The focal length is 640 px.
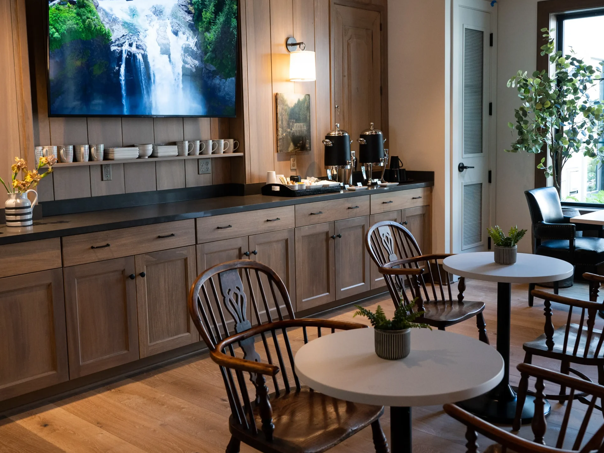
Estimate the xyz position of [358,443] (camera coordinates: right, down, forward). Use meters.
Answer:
(0.25, 0.96, 2.89)

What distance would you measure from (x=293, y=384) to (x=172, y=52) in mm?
2271

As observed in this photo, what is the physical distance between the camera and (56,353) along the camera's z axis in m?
3.33

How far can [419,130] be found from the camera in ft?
19.0

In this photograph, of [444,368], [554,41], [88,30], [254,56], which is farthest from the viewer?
[554,41]

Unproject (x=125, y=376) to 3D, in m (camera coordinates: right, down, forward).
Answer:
(-1.02, 0.87, 3.74)

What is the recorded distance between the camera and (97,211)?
13.0 ft

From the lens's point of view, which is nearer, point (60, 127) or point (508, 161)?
point (60, 127)

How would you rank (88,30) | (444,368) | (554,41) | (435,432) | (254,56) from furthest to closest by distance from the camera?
(554,41)
(254,56)
(88,30)
(435,432)
(444,368)

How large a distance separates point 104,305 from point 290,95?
2.33 meters

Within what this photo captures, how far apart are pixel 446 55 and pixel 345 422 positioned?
166 inches

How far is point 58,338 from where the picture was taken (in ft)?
10.9

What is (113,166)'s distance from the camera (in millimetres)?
4064

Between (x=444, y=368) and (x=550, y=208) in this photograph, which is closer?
(x=444, y=368)

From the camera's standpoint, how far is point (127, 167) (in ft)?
13.6

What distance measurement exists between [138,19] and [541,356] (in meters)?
3.01

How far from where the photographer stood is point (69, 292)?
3.35 m

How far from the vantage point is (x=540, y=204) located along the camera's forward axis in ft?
16.6

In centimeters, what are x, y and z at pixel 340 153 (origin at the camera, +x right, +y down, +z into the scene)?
(30, -58, 508)

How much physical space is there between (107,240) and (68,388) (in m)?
0.83

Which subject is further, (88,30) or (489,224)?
(489,224)

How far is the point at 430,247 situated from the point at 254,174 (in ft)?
6.14

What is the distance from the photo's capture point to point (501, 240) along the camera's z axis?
3119 millimetres
